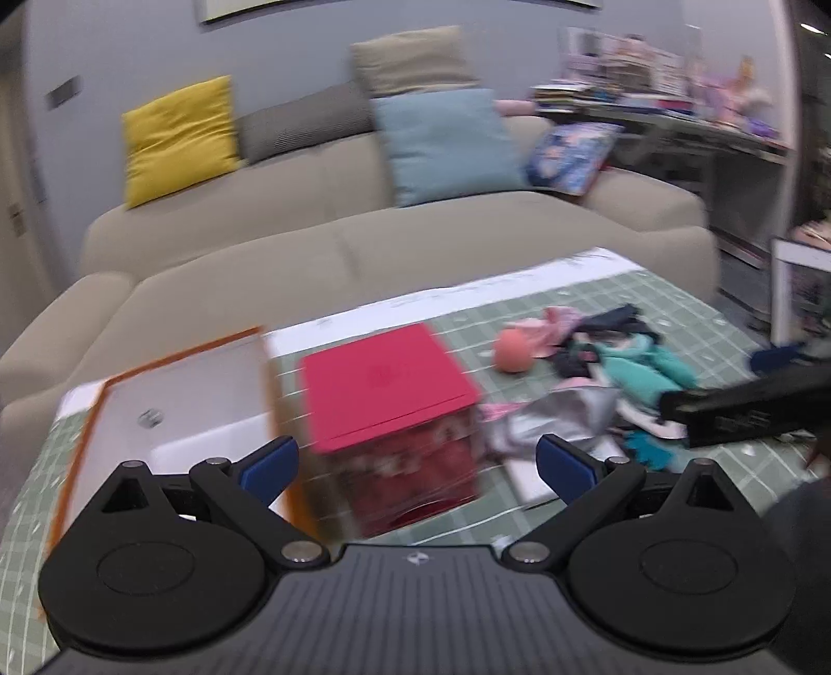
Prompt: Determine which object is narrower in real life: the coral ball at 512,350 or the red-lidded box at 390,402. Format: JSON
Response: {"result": "coral ball"}

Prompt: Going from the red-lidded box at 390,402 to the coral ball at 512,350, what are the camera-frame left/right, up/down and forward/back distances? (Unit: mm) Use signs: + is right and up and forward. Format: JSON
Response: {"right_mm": 132, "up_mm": 35, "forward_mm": 176}

